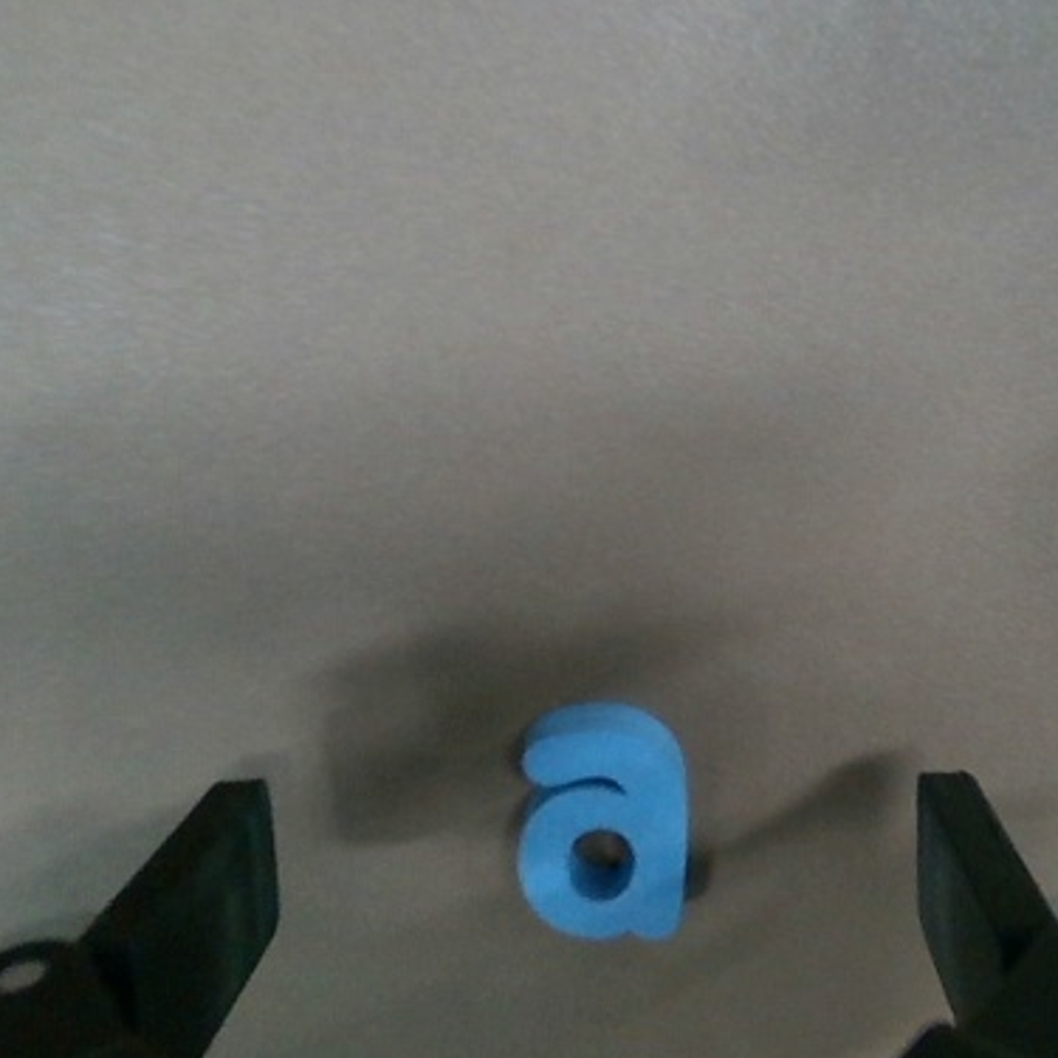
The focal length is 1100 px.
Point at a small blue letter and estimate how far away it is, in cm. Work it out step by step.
Location: (610, 771)
Edge pixels: (603, 703), (603, 938)
Span in the image = 938 - 703 = 235 px
Real span ≈ 3.4 cm
Depth = focal length * real span / span in the image = 1100 * 3.4 / 235 = 15.9 cm
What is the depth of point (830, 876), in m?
0.164
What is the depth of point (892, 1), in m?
0.140
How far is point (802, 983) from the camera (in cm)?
16.8
